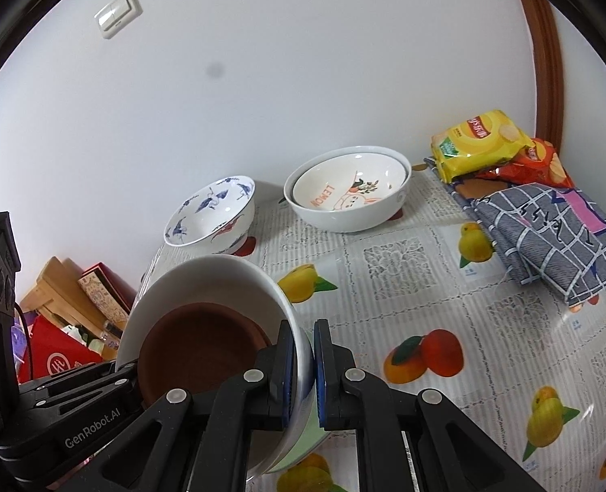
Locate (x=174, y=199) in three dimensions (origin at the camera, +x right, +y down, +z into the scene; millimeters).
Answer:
(-281, -105, 491)

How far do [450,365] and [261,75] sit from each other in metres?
0.480

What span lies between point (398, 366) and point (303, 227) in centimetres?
26.2

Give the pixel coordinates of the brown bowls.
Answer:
[202,347]

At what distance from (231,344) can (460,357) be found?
213 mm

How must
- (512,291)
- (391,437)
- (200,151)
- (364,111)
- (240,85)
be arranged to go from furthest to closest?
(200,151), (364,111), (240,85), (512,291), (391,437)

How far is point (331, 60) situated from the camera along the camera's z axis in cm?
33.0

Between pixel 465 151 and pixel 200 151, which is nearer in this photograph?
pixel 465 151

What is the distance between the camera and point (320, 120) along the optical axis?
1.328 ft

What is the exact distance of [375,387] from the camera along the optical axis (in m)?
0.068

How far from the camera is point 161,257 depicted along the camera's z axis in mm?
493

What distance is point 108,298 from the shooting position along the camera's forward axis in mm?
610

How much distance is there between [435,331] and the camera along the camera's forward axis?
221 millimetres

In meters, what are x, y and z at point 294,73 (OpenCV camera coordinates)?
(-0.015, -0.291, 0.346)

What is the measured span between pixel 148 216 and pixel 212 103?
309 millimetres

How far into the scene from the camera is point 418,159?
0.442 metres

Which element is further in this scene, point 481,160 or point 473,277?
point 481,160

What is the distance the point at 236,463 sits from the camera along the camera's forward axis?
0.131 feet
